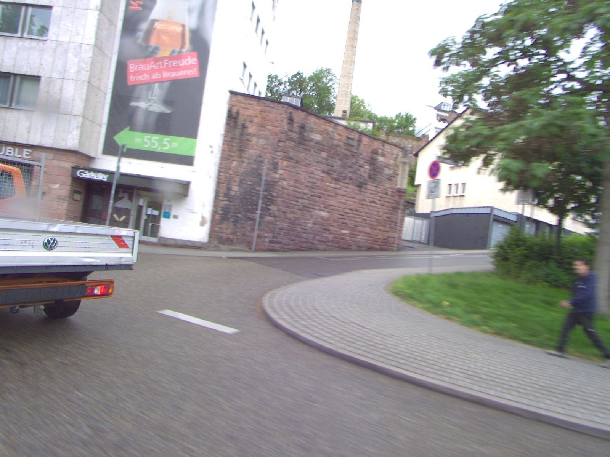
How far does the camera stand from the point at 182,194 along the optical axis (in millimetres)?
18160

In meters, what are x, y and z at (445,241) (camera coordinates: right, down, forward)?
(11.87, 1.02, 31.17)

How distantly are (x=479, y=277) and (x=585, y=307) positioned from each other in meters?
6.38

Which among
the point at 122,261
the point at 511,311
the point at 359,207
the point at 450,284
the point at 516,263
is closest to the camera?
the point at 122,261

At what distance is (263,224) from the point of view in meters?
18.2

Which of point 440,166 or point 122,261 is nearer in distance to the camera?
point 122,261

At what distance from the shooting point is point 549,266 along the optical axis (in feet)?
41.0

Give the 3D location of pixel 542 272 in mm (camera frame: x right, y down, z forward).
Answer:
(8015, 1426, 12356)

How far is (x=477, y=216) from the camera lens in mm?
28508

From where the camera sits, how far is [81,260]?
3.79 meters

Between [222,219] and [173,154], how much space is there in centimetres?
407

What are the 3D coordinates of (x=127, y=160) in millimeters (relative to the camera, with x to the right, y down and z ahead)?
(-8755, -3228, 19061)

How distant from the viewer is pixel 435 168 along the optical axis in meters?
11.9

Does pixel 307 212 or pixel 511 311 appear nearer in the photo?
pixel 511 311

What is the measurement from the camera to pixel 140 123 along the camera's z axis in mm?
19102

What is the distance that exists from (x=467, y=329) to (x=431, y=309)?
1.11 m

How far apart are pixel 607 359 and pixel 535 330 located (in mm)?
1388

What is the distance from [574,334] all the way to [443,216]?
89.7ft

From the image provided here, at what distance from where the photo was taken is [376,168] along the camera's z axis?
70.4 ft

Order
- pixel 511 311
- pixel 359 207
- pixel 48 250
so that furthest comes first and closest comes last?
1. pixel 359 207
2. pixel 511 311
3. pixel 48 250

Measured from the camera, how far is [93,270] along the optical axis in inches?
153

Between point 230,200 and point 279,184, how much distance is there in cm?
250

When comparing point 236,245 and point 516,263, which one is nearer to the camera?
point 516,263
